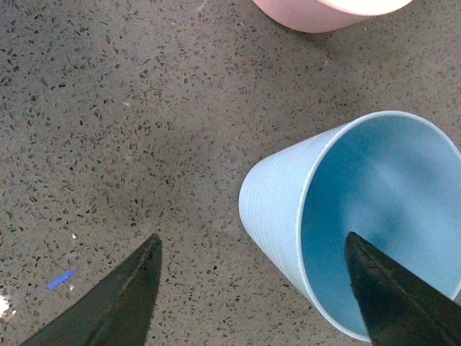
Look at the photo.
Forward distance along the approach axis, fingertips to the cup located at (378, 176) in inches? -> 1.5 inches
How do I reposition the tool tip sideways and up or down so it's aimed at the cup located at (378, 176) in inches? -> right 2.4 inches, up 0.1 inches
